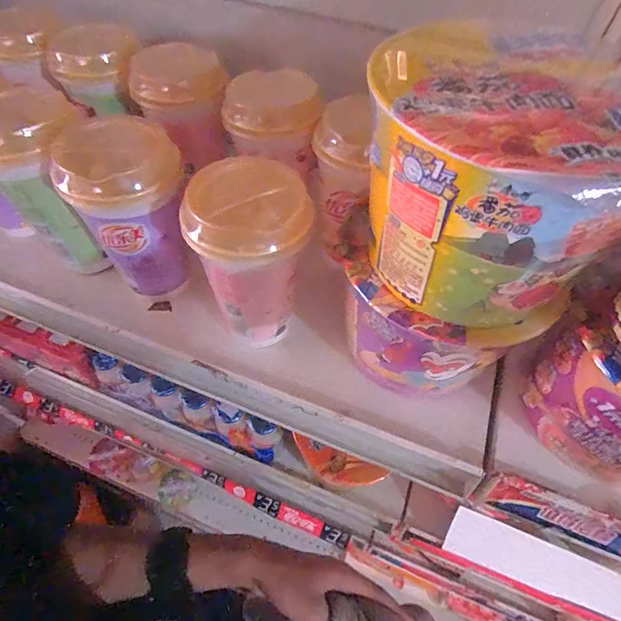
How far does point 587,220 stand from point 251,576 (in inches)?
16.25

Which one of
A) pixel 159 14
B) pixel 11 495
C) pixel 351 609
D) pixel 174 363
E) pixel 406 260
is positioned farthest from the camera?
pixel 11 495

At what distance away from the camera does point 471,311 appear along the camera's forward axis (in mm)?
214

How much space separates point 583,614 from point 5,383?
999mm

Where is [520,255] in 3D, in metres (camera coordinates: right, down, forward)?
(0.089, -0.023, 0.171)

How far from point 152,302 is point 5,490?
849 millimetres

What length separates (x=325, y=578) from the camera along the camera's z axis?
1.306 feet

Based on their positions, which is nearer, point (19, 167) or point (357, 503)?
point (19, 167)

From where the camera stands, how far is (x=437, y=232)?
180 mm

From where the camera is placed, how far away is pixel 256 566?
0.40 m

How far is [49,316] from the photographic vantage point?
1.136 feet

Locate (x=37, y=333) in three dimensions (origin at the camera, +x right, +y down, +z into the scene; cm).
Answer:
(-34.8, 2.9, 51.3)

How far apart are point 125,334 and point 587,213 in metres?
0.31

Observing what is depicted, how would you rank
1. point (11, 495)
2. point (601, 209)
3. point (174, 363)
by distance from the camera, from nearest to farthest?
point (601, 209)
point (174, 363)
point (11, 495)

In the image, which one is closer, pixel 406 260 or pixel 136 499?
pixel 406 260

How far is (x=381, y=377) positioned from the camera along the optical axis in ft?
1.00

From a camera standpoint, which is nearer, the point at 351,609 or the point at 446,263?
the point at 446,263

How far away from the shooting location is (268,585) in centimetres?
39.0

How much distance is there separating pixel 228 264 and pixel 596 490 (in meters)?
0.30

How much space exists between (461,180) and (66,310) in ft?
1.04

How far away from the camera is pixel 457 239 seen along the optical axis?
175 mm

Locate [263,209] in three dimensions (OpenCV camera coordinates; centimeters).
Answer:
(-2.8, -6.0, 24.1)

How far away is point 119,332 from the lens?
0.32m
